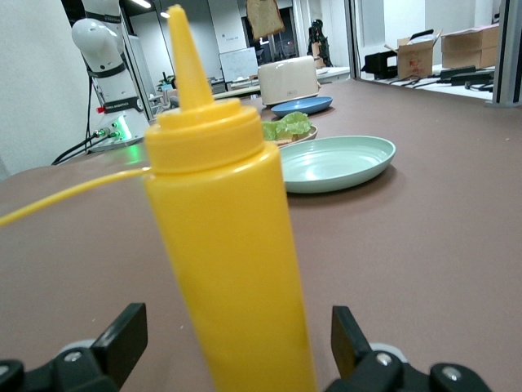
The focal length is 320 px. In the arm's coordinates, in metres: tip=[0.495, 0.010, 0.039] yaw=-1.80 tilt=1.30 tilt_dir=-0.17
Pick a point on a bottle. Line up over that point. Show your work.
Bottle: at (214, 185)
Where the gripper would land: (260, 372)
Error right in the image ~ 0.015 m, after correcting for the viewing angle (in raw pixels, the point is left of the landing spot)
Error up in the image ~ -0.047 m, after correcting for the viewing angle (in raw pixels, the point is above the landing spot)
Image right, in the arm's axes = (cos(yaw), sin(yaw)) = (cos(-1.80), sin(-1.80)) = (-0.227, -0.974)
Image up, in the arm's axes = (-sin(yaw), cos(yaw)) = (0.974, -0.227)
Move = error right * image right + error up * image up = 0.015 * (-0.227, -0.974) + (-0.047) * (0.974, -0.227) = (-0.049, -0.004) m
Target = tip + move = (0.495, 0.010) + (-0.049, -0.004) = (0.446, 0.006) m
Length of the move = sqrt((-0.049)**2 + (-0.004)**2) = 0.049 m
Lined up already (within 0.02 m)? 0.049 >= 0.02, so no
